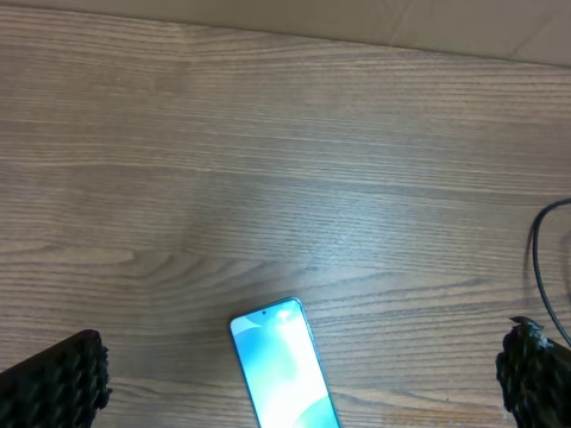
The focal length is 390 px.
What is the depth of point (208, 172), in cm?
40.8
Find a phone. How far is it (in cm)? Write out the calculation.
Location: (271, 333)
Opposite edges: (247, 383), (319, 360)
Apparent size = √((319 - 247)² + (383 - 360)²) = 76 px
Physical size ≈ 7.5 cm
Depth = focal length × physical size / apparent size = 390 × 7.5 / 76 = 38.5 cm
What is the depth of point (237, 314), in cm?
39.0
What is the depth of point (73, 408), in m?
0.08
